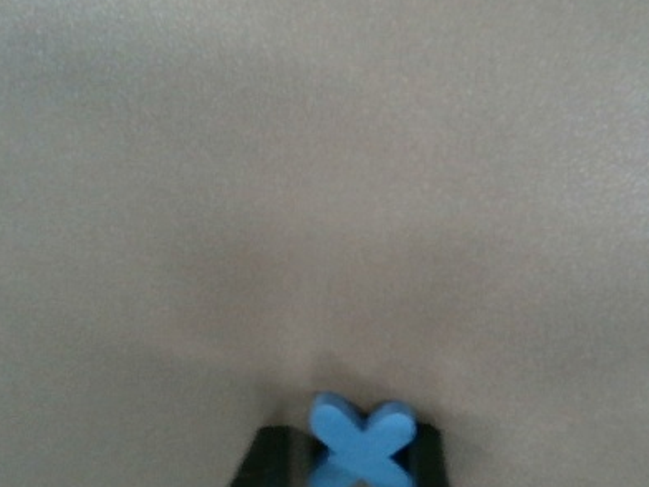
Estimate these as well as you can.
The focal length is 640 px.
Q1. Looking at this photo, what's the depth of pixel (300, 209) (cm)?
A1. Approximately 14.7cm.

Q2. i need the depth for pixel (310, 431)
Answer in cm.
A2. Approximately 15.6cm.

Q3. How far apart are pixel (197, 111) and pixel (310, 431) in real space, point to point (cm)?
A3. Approximately 7.9cm.

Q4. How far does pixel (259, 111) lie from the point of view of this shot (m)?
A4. Approximately 0.145m.

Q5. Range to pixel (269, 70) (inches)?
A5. Approximately 5.6in.

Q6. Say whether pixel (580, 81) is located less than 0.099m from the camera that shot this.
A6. No.

